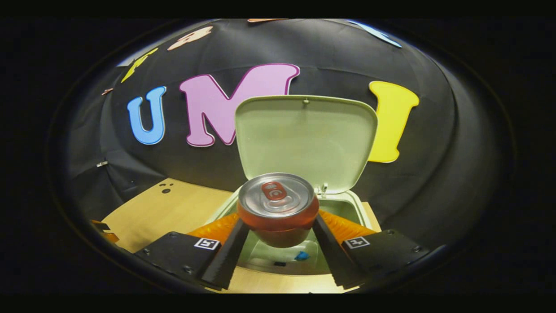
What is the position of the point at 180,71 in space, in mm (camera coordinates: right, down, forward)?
(-326, -323, 305)

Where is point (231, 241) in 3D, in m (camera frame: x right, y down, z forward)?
(-0.032, 0.066, 0.078)

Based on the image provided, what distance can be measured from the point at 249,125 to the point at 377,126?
7.07 inches

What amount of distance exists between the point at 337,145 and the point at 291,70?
0.779 ft

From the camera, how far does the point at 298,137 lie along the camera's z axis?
197 mm

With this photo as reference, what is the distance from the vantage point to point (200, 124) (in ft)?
1.264

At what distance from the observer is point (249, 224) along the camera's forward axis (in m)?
0.099

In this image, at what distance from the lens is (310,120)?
17.8cm

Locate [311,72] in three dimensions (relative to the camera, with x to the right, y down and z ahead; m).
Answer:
(0.078, -0.228, 0.278)

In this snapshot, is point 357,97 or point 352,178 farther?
point 357,97

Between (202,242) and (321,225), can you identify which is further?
(321,225)

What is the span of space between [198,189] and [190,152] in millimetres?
293

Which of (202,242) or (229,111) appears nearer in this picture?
(202,242)

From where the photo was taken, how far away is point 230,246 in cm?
7.2

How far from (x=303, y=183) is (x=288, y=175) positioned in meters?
0.017

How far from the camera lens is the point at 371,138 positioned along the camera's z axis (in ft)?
0.558

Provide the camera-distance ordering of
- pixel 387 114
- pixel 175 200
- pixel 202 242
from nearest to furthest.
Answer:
pixel 202 242 < pixel 387 114 < pixel 175 200

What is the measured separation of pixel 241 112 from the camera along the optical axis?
188 millimetres

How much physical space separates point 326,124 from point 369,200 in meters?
0.489

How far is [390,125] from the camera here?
292 millimetres

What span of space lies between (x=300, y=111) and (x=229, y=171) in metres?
0.390

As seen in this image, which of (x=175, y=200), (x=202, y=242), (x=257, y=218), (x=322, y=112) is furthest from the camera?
(x=175, y=200)

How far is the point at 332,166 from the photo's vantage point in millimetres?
215
